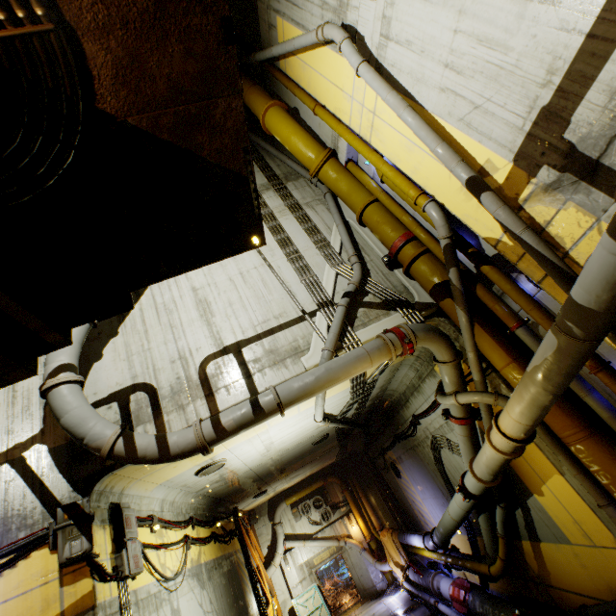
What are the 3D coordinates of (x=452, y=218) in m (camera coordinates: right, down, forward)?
(3.15, -1.94, 6.70)

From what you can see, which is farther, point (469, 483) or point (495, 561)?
point (495, 561)

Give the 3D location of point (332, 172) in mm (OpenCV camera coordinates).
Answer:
(709, -3907, 8898)

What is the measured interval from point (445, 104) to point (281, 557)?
23169 millimetres

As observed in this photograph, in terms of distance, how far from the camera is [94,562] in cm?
485

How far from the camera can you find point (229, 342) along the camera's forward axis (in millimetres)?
7098

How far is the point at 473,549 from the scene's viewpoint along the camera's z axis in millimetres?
10742

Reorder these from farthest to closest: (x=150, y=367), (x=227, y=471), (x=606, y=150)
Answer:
(x=227, y=471) > (x=150, y=367) > (x=606, y=150)

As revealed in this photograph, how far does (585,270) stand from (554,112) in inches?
88.1

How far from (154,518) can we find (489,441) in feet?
24.8

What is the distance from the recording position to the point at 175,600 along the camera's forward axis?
6934 millimetres

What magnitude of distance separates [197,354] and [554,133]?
7221mm

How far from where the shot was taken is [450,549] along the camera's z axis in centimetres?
1159

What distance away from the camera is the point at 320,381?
5.96 meters

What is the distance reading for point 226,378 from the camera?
21.6 feet

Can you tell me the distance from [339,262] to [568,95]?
17.2ft

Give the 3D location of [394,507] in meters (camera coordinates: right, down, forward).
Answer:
(4.93, 11.42, 17.61)

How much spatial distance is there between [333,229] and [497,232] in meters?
4.62

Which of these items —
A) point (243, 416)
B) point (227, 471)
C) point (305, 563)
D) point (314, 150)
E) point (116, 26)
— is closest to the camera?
point (116, 26)

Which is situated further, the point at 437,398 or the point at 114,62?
the point at 437,398

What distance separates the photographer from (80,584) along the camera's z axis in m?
4.73

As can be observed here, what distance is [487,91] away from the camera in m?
4.61

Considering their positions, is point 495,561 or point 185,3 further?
point 495,561
